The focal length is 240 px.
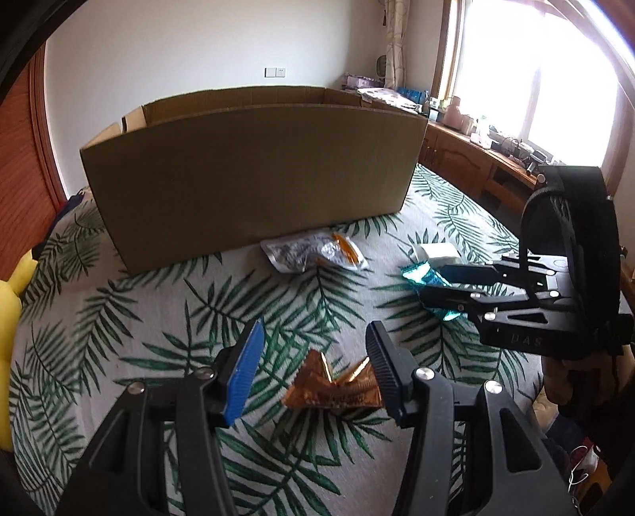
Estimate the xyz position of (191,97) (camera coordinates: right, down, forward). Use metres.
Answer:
(-0.182, -0.242, 0.262)

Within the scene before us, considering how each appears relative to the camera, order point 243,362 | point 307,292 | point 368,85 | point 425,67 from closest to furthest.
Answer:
point 243,362 < point 307,292 < point 425,67 < point 368,85

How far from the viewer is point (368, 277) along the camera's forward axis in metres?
0.206

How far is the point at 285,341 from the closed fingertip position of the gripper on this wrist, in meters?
0.037

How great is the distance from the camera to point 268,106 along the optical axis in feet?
0.446

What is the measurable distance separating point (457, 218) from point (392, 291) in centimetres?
19.5

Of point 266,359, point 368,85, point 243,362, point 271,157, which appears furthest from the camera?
point 368,85

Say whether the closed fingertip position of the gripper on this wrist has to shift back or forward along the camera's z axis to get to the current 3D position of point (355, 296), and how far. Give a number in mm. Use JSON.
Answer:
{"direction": "forward", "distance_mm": 59}

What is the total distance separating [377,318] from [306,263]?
0.068 meters

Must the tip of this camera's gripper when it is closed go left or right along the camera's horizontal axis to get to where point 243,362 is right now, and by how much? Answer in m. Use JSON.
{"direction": "left", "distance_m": 0.027}

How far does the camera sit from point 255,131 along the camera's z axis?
145 millimetres

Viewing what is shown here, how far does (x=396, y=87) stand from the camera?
1548mm

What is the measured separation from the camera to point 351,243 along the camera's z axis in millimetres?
219

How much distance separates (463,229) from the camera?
11.18 inches

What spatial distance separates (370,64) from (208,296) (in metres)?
2.539

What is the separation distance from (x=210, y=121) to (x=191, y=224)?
0.271ft

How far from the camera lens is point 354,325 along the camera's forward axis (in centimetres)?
17.0

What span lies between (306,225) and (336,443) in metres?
0.187

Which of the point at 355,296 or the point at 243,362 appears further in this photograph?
the point at 355,296

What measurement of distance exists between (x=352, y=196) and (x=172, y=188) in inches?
6.45

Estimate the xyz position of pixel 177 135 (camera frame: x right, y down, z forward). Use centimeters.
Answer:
(-8.7, -8.1, 12.1)

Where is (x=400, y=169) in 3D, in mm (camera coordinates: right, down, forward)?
(89, -99, 233)

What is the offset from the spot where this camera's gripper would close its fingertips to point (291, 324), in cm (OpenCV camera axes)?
(-1.6, 0.8, 3.6)

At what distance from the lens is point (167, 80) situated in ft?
3.790

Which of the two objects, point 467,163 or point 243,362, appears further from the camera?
point 467,163

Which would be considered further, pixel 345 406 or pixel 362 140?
pixel 362 140

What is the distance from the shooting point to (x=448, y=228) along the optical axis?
0.280 m
